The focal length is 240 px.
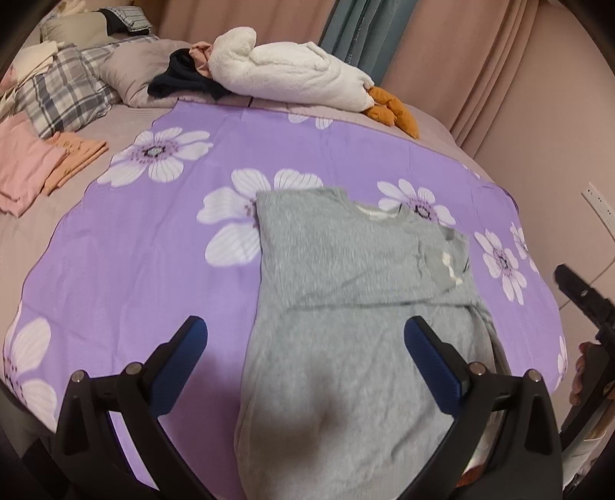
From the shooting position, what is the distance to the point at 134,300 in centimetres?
19.4

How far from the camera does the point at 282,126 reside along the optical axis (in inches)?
22.03

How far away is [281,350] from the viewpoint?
210mm

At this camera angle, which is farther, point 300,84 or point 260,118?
point 260,118

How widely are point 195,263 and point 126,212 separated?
0.149 meters

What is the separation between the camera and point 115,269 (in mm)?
207

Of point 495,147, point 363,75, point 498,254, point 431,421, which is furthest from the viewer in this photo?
point 495,147

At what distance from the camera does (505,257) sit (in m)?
0.501

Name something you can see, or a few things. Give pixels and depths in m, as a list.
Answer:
- small grey sweatshirt (346, 307): 0.266 m
- purple flowered sheet (134, 262): 0.223 m

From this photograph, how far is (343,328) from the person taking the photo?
247 millimetres

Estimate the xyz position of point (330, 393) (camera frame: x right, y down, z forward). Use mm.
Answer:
(21, 133, 191)

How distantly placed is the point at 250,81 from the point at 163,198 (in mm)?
397

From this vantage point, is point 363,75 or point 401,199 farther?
point 363,75

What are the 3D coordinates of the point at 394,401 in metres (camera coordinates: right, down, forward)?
(0.090, 0.157, 0.197)

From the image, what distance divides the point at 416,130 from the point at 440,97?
724 millimetres

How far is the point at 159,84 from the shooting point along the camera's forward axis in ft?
1.494

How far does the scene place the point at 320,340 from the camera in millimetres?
229

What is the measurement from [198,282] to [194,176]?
0.210m
